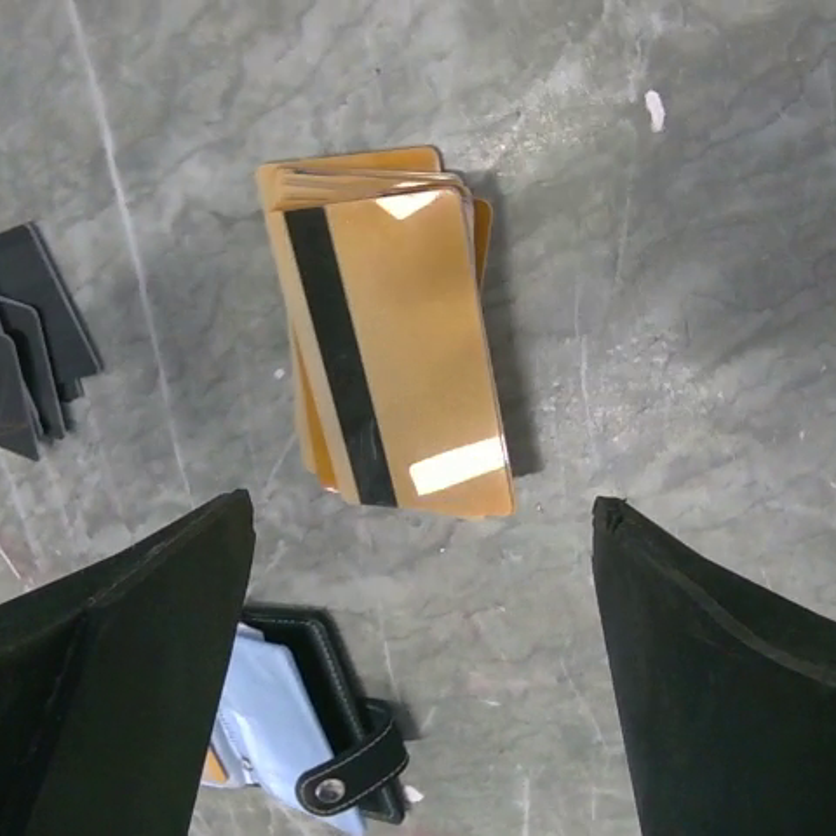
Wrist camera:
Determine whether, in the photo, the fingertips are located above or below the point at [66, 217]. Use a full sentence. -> In the photo, the fingertips are below the point at [66, 217].
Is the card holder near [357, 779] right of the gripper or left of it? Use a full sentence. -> From the hand's current position, the card holder near [357, 779] is to the left.
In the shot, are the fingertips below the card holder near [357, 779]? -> No.
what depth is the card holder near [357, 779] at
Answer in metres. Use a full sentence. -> Relative to the camera, the card holder near [357, 779] sits at a depth of 0.265 m.
